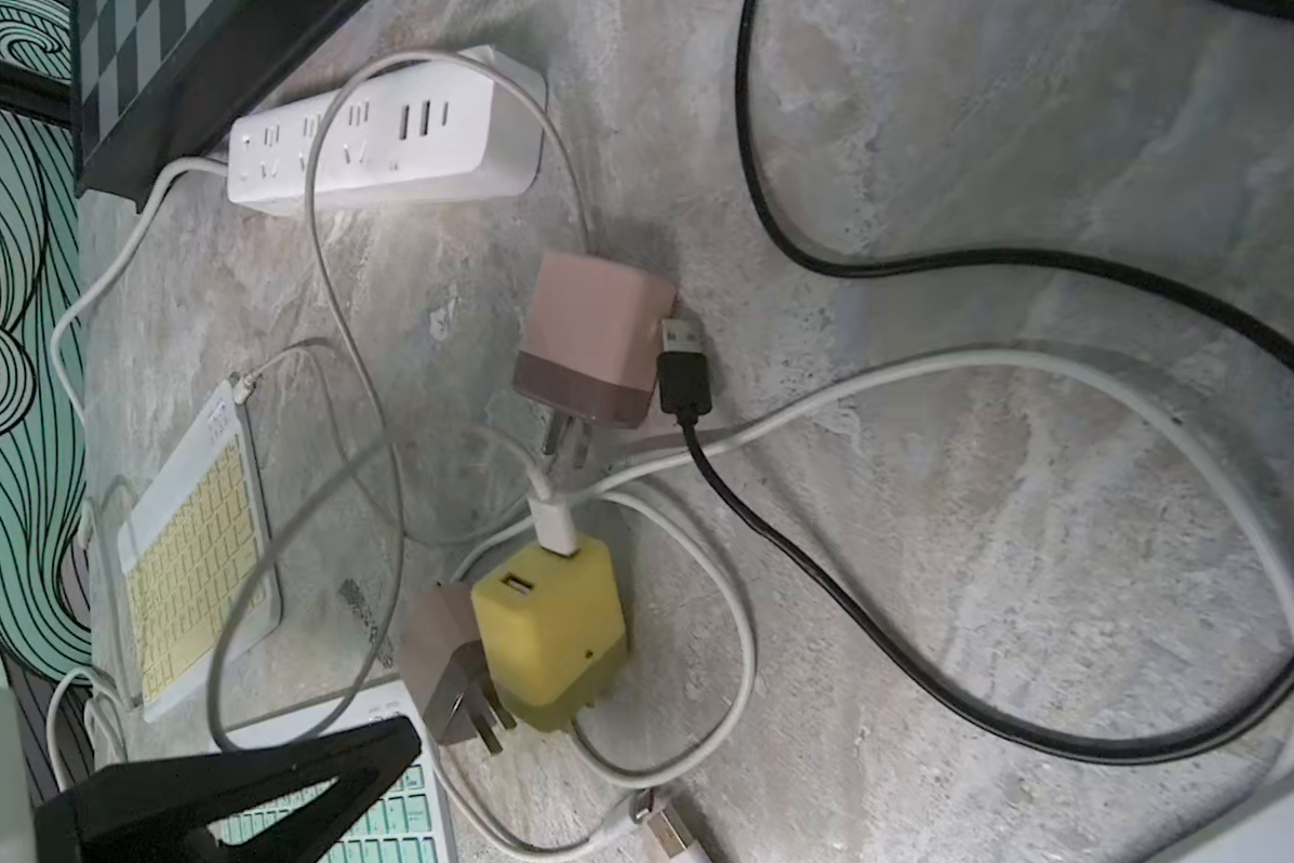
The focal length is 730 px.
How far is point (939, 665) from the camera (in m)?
0.180
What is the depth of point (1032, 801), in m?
0.167
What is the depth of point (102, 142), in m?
0.490
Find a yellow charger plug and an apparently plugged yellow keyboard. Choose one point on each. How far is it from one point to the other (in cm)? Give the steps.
Yellow charger plug: at (550, 618), depth ≈ 21.7 cm
Apparently plugged yellow keyboard: at (190, 541), depth ≈ 49.2 cm
Offset across the image ≈ 26.1 cm
Depth offset = 49.2 - 21.7 = 27.5 cm
Distance = √(offset across the image² + depth offset²) = √(26.1² + 27.5²) = 37.9 cm
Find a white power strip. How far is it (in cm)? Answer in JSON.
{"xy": [436, 135], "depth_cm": 26.7}
